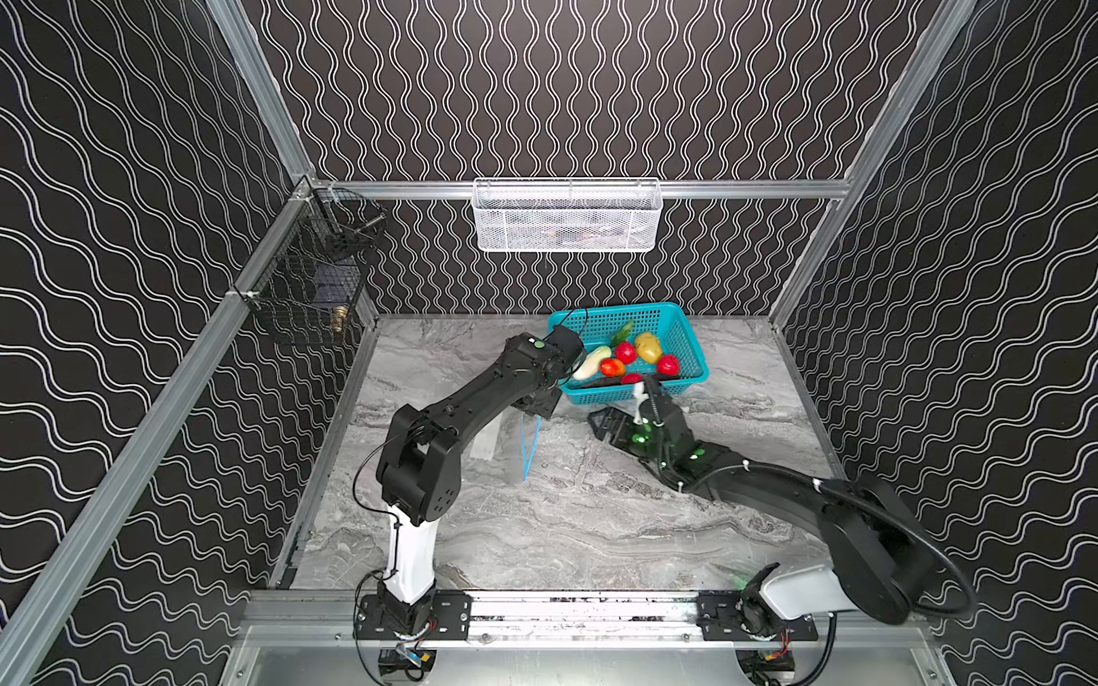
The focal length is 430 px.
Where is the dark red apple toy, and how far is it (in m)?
(626, 353), 1.078 m
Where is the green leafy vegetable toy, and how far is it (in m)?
(621, 336), 1.116 m
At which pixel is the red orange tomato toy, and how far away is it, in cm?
(610, 367), 104.5 cm
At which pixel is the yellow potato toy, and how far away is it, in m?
(647, 347), 1.103 m
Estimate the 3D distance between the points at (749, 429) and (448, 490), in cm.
76.1
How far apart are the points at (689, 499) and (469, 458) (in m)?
0.485
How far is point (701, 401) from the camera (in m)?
1.055
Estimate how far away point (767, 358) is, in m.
1.146
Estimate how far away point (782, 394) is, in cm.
106.7
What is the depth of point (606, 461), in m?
0.954
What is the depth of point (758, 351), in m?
1.156
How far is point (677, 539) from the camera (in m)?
0.850
